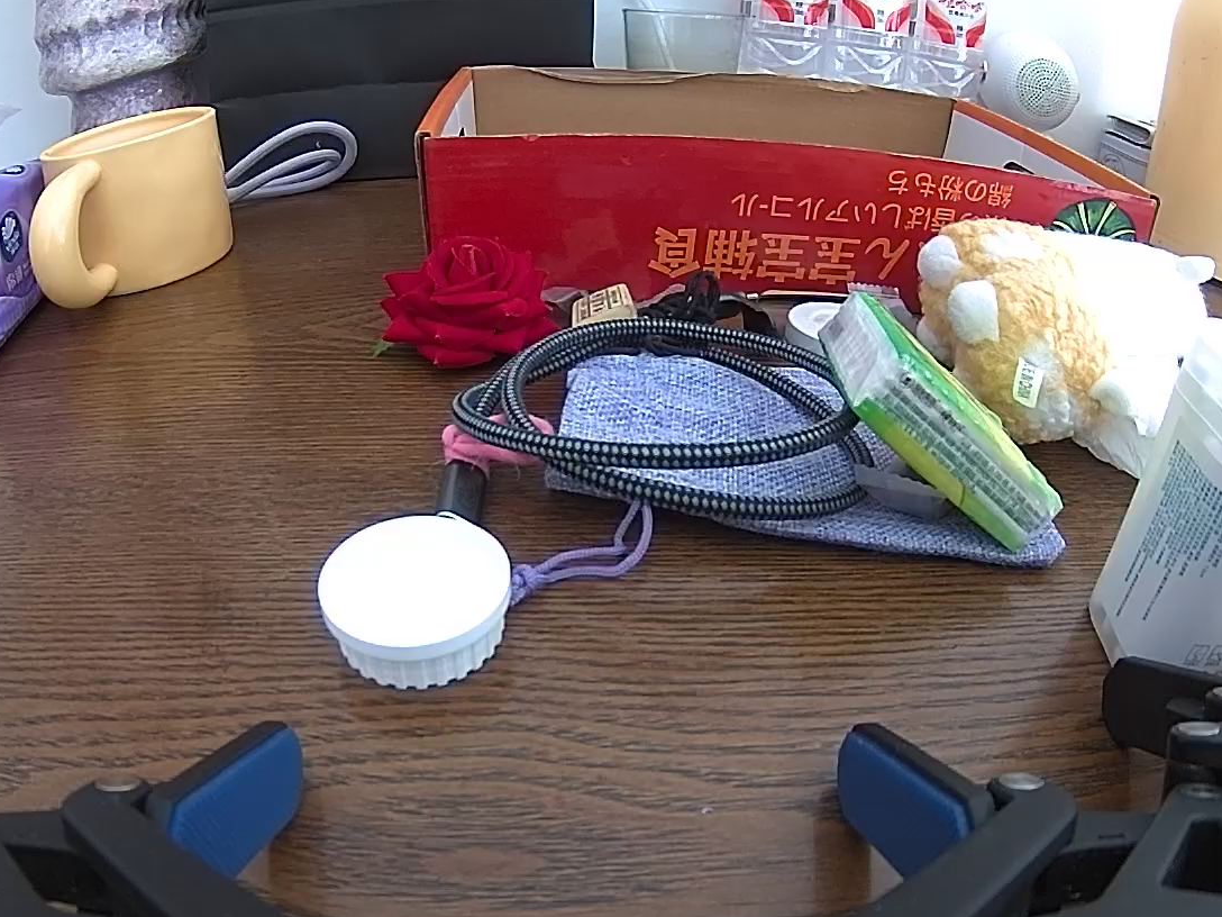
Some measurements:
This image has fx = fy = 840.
(1) Which half of the photo should I crop off to remove the green packet seen at (945, 434), left or right?
A) right
B) left
Solution: A)
(2) With x increasing rightward, is the step dx from the image centre to the yellow mug positive?
A) no
B) yes
Solution: A)
(3) Which horizontal direction in the image must a gripper holding the yellow mug go to deliver it to the white cap seen at (413, 596), right or left?
A) left
B) right
Solution: B)
(4) Sorting the plush toy and the white cap seen at (413, 596) by pixel x in ascending order, which comes first, the white cap seen at (413, 596) or the plush toy?
A) the plush toy
B) the white cap
Solution: B)
(5) If two balls were rolled at equal speed straight from the camera, one to the yellow mug and one to the green packet seen at (945, 434), which object would be hit later, the yellow mug or the green packet seen at (945, 434)?
A) the green packet
B) the yellow mug
Solution: B)
(6) Is it correct to say that the green packet seen at (945, 434) sits nearer to the camera than the yellow mug?
A) yes
B) no
Solution: A)
